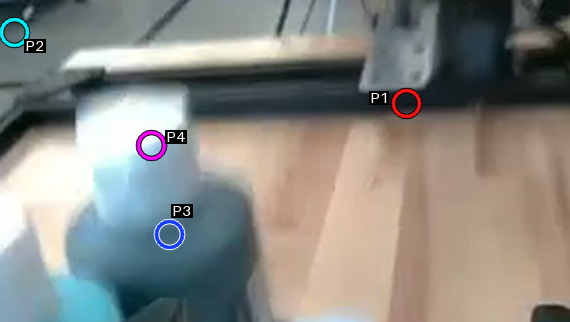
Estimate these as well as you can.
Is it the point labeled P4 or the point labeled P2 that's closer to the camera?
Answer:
The point labeled P4
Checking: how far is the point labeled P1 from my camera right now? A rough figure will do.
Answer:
529 mm
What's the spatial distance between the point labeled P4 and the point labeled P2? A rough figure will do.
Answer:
3852 mm
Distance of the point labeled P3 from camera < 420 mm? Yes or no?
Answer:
Yes
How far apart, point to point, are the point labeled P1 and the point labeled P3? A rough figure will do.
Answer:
381 mm
